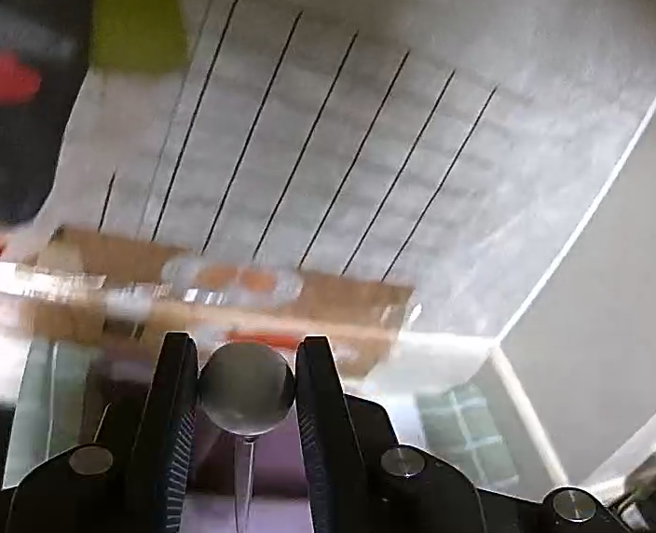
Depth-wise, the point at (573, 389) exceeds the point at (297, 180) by 102 mm.
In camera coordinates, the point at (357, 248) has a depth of 472 mm.
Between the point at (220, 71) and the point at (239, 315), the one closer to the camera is the point at (220, 71).
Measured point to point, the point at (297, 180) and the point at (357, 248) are 89 mm apart.
